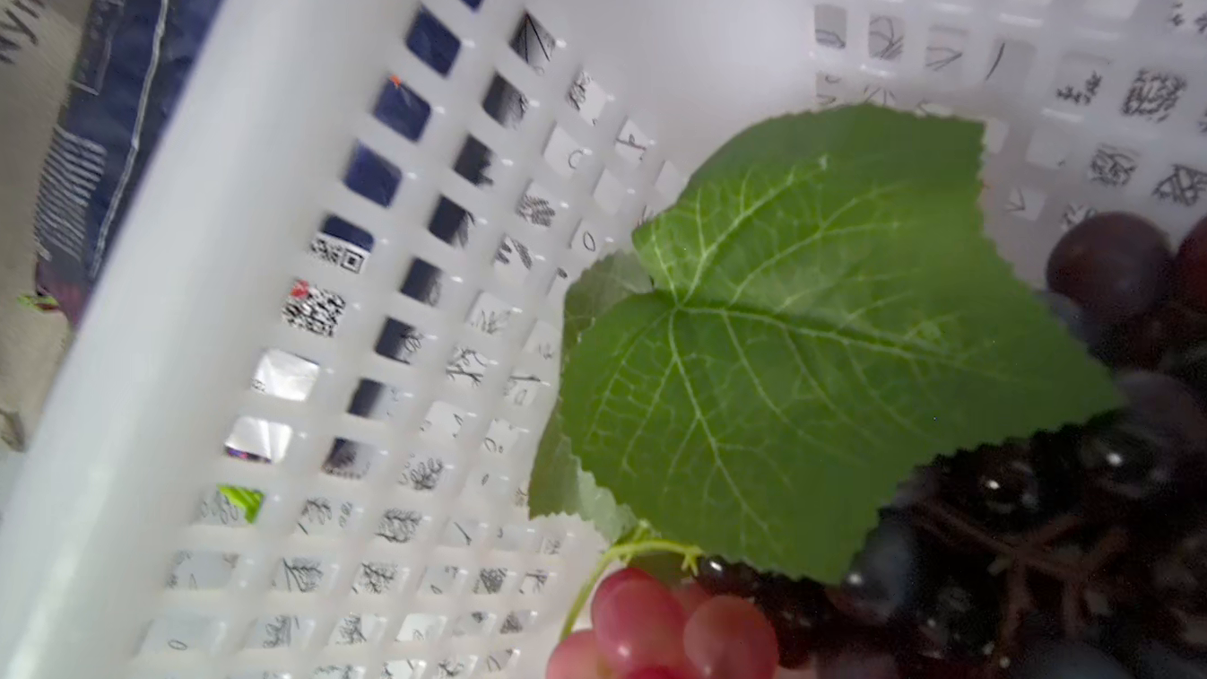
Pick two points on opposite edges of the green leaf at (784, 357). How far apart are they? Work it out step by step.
Physical span ≈ 6.6 cm
Edges: (595, 476), (984, 234)
Span in the image = √((984 − 595)² + (476 − 234)²) = 458 px
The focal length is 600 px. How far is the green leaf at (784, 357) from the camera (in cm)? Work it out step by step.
Distance from the camera = focal length × physical span / span in the image = 600 × 6.6 / 458 = 8.6 cm
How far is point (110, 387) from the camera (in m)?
0.083
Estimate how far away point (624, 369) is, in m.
0.100
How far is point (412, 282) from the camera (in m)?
0.104
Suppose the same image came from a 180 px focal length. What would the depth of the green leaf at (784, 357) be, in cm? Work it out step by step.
Distance from the camera = focal length × physical span / span in the image = 180 × 6.6 / 458 = 2.6 cm
